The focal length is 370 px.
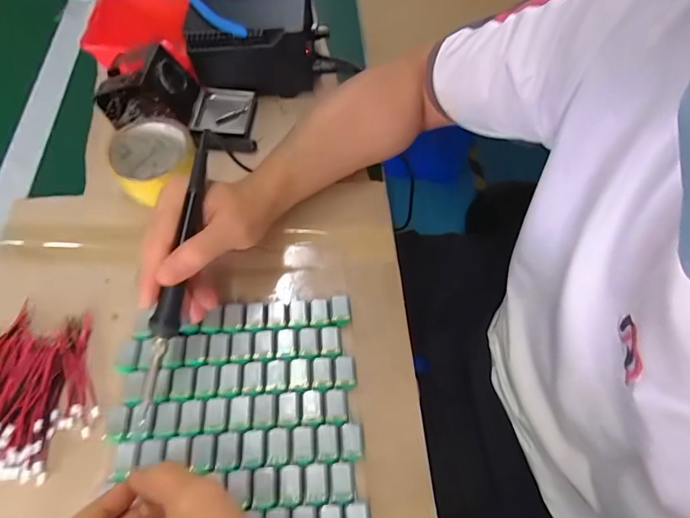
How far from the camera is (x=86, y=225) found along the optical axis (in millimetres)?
393

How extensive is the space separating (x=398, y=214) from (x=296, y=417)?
1.501ft

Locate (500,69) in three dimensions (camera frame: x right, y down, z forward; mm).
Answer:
(135, -164, 322)

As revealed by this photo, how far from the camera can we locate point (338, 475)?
0.287 meters

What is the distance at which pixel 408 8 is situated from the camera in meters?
0.910

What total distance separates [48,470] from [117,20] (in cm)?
49.2

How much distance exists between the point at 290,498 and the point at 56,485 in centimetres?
18.3

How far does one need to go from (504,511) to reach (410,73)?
1.764 ft

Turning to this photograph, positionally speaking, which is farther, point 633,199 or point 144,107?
point 144,107

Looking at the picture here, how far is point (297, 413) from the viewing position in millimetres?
305

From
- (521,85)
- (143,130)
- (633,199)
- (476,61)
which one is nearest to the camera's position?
(633,199)

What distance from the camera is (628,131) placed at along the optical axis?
25.0 centimetres

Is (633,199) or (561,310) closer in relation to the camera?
(633,199)

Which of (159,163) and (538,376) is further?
(159,163)

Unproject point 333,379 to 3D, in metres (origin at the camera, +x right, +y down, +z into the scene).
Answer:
(-0.010, 0.102, 0.318)

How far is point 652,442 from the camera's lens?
0.251m

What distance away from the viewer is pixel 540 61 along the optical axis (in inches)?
11.39

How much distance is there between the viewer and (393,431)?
31.6 cm

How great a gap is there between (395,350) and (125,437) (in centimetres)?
23.4

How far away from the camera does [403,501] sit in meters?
0.296

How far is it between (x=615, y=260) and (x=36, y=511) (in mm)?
469

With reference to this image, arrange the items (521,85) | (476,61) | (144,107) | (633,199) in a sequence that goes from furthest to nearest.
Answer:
(144,107), (476,61), (521,85), (633,199)

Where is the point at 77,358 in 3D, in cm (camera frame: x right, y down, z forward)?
(-23.6, 8.7, 32.9)
